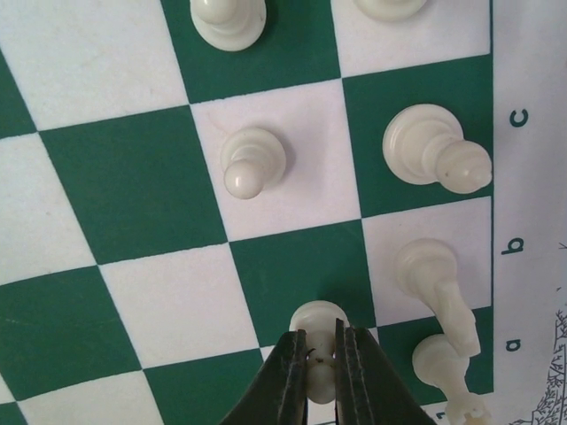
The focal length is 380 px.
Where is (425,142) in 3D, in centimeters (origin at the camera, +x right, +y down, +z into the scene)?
(3.1, -1.6, 8.1)

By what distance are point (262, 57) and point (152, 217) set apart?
0.050 m

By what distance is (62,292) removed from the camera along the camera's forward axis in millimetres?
112

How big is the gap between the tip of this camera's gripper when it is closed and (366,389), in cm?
3.3

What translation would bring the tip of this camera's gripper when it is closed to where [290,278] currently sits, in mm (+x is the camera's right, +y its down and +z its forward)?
(-9, -16, 16)

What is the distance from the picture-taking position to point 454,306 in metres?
0.084

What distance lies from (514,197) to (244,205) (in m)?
0.075

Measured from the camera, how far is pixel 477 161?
2.57 inches

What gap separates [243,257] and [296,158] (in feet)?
0.104

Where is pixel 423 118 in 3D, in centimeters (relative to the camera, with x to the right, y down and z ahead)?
(3.3, -2.2, 8.8)

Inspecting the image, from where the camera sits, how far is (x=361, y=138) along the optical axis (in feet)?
0.314

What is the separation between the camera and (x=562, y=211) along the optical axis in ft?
0.335

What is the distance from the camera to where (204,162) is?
99 mm

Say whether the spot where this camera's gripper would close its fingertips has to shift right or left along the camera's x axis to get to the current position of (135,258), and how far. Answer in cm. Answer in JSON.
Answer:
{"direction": "left", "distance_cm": 5.1}

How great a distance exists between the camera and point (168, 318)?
11.5 centimetres

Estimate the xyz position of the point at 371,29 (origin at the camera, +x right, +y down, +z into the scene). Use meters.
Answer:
(0.021, -0.043, 0.087)

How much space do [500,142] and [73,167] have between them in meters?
0.110

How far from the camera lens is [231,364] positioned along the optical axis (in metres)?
0.121

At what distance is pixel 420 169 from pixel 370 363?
0.045m

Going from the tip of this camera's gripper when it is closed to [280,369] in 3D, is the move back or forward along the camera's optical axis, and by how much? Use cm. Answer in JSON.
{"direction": "back", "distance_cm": 2.3}

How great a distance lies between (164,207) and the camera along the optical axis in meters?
0.103

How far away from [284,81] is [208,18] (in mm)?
21
